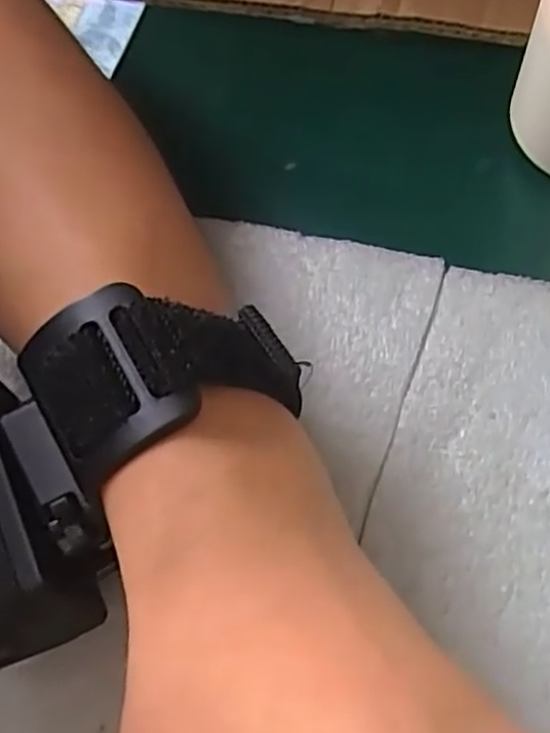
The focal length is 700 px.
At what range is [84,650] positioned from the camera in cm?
18.7

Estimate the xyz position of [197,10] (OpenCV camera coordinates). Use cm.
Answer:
(-2.6, -13.4, 27.9)

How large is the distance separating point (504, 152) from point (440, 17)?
5.6 centimetres

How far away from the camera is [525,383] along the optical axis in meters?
0.189

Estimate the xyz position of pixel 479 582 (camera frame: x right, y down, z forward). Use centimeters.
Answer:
(5.3, 5.6, 17.3)

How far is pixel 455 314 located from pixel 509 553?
71 millimetres

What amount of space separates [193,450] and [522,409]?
9.6 centimetres

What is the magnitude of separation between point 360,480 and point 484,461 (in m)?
0.034

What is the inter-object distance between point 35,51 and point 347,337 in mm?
115

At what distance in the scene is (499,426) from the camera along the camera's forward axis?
18.7cm

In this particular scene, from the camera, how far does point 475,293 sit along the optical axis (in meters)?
0.205

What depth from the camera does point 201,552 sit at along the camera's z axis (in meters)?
0.130

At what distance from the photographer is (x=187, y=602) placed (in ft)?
0.413

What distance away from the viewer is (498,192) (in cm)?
23.4

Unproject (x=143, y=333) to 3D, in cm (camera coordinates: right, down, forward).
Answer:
(-2.5, -0.6, 14.7)

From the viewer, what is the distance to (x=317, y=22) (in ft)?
0.868

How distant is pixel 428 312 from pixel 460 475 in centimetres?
5.0

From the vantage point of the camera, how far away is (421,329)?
201 millimetres
